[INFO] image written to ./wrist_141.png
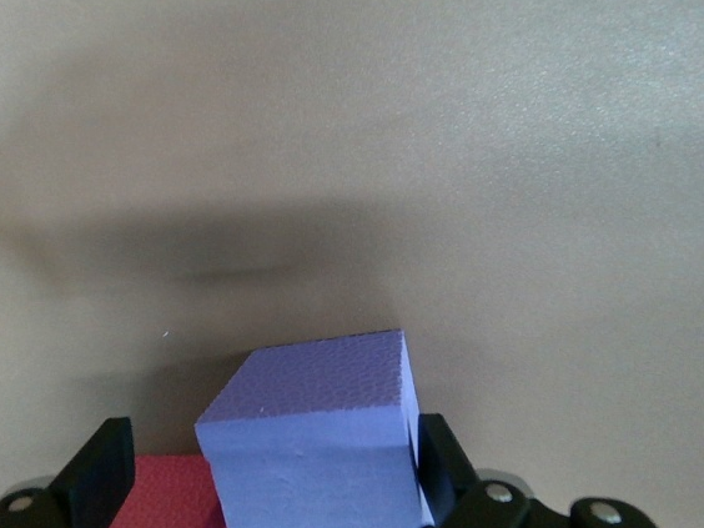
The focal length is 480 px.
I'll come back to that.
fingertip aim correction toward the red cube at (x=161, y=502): Left by 4.3 cm, down by 3.7 cm.
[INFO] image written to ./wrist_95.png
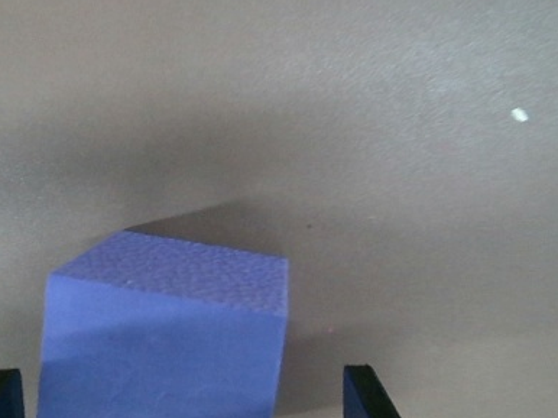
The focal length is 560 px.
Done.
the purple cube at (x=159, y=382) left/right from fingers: Left by 0.5 cm.
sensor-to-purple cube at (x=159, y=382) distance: 14.1 cm.
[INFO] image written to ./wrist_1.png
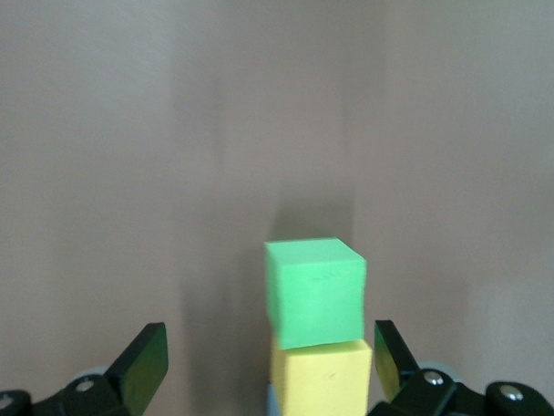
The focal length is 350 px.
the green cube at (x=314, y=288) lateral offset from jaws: Right by 2.5 cm.
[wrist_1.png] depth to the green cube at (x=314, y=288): 23.0 cm.
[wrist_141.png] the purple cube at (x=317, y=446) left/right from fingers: Right by 1.3 cm.
